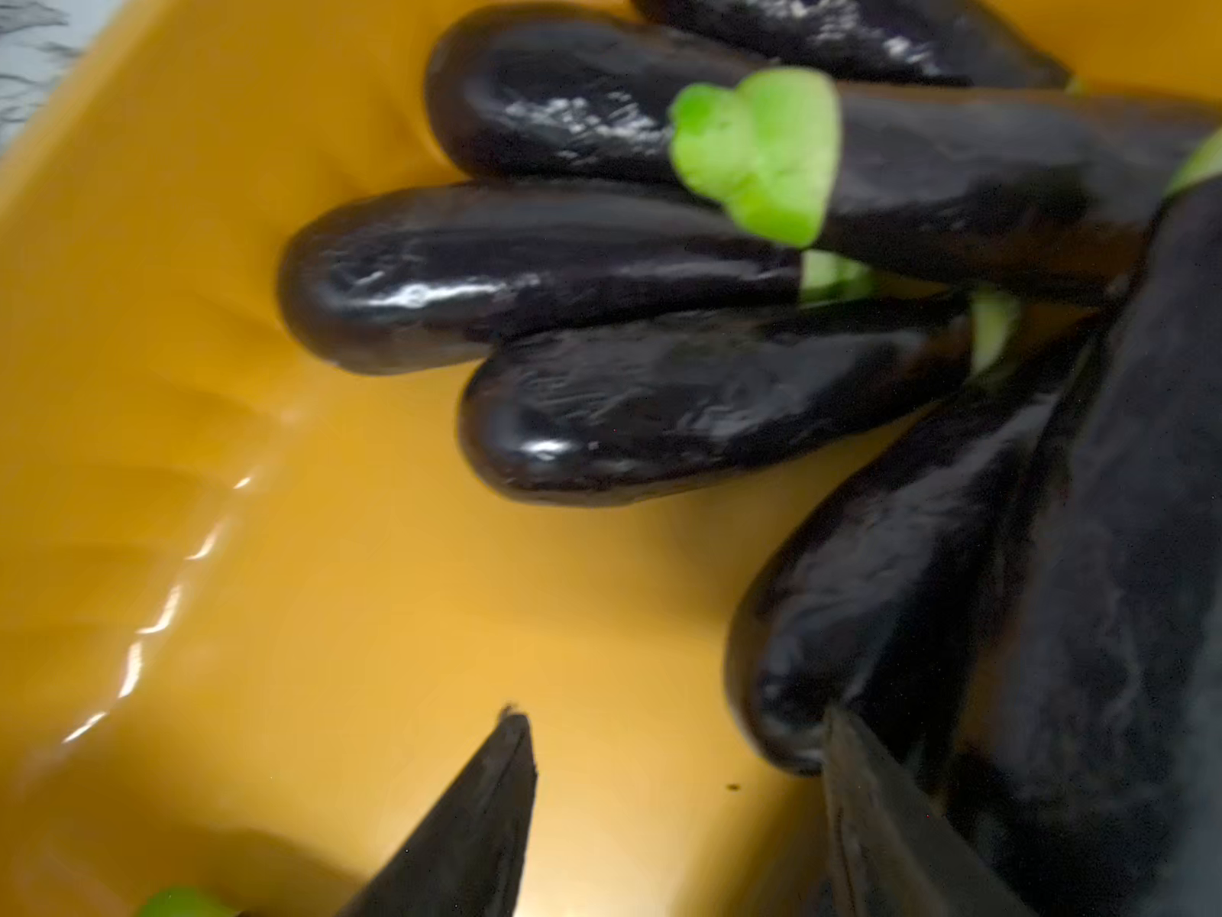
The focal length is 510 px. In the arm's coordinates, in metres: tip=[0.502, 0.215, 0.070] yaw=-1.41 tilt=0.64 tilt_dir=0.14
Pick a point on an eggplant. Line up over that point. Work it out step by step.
Eggplant: pixel (838, 618)
Where the gripper would land: (663, 682)
Offset right in the picture ≈ 0.035 m
Offset up in the picture ≈ 0.022 m
Picture right, in the arm's axes = (cos(yaw), sin(yaw)) = (cos(-1.41), sin(-1.41)) = (0.160, -0.987)
Picture up, in the arm's axes = (-sin(yaw), cos(yaw)) = (0.987, 0.160)
Move = offset right × picture right + offset up × picture up = 0.035 × (0.160, -0.987) + 0.022 × (0.987, 0.160) = (0.027, -0.031) m
New position = tip + move = (0.502, 0.215) + (0.027, -0.031) = (0.529, 0.184) m
Length of the move = √(0.027² + (-0.031)²) = 0.041 m
Lined up before moving (within 0.02 m)? 0.041 ≥ 0.02, so no
